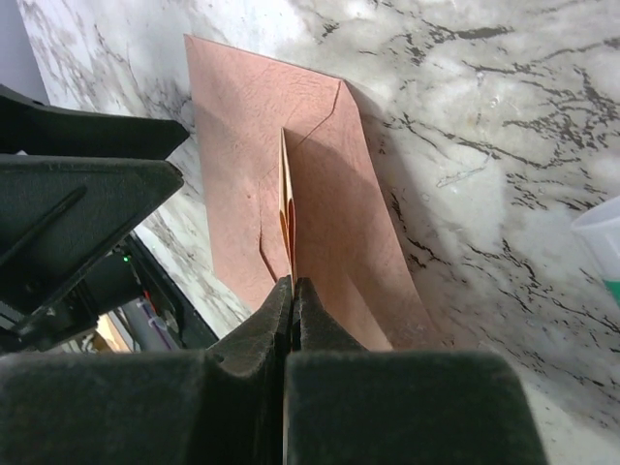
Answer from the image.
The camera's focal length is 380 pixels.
Pixel (190, 36) is at a depth of 18.9 centimeters.
Judging by eye, pixel (385, 286) is 14.9 centimeters from the camera.
Comparing how far pixel (448, 189) and pixel (100, 171) are from the camera, the farther is pixel (100, 171).
Looking through the camera, pixel (533, 133) is about 9.3 centimeters away.
Pixel (351, 55) is at a depth of 12.4 centimeters.
